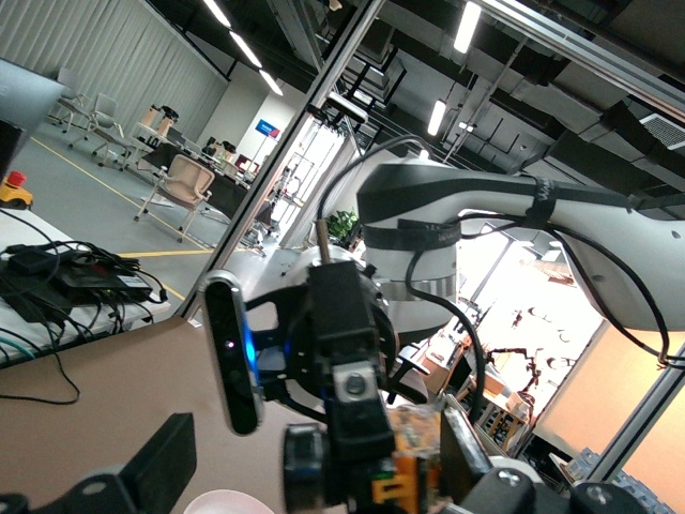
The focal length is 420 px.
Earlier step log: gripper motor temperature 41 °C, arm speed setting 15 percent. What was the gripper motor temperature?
The gripper motor temperature was 41 °C.
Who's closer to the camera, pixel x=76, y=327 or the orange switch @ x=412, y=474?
The orange switch @ x=412, y=474
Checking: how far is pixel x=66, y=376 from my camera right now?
733 mm
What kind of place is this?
An open office or robotics lab.
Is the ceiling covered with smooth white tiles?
No, its ducts are exposed.
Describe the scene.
A white robot arm with black cables strapped along it reaches over a brown tabletop, with a camera and other hardware mounted near its end. A tangle of black wires and boxes sits on a white surface to the left. Behind it is an open workspace with office chairs, desks, a grey floor with yellow lines and long ceiling lights.
